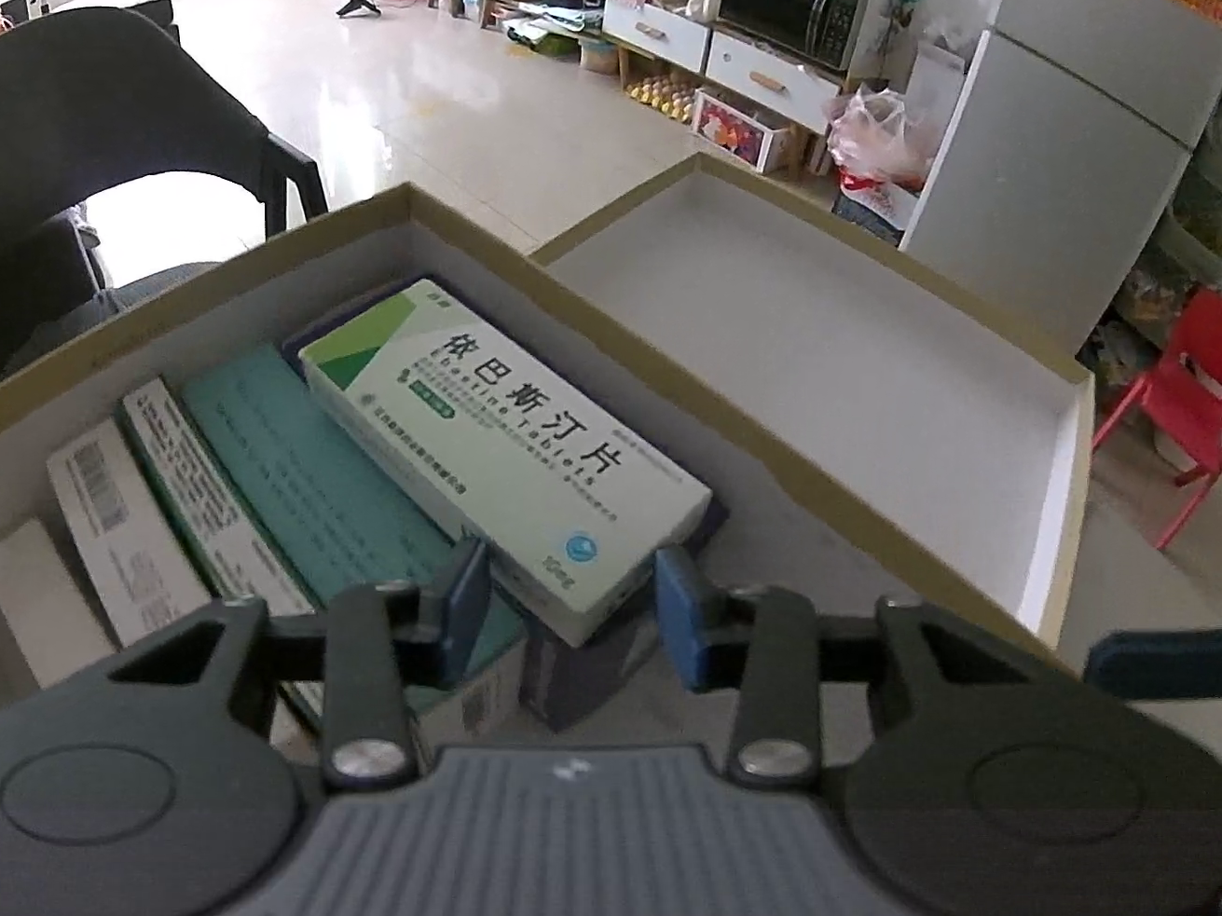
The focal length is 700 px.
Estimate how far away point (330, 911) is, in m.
0.041
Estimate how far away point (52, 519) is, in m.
0.189
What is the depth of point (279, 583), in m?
0.163
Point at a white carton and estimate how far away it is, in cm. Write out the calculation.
Location: (508, 455)
Edge pixels: (427, 514), (557, 375)
Apparent size = √((557 − 427)² + (514 − 375)²) = 190 px
Real size ≈ 5.3 cm
Distance from the camera = focal length × real size ÷ apparent size = 700 × 5.3 ÷ 190 = 19.5 cm
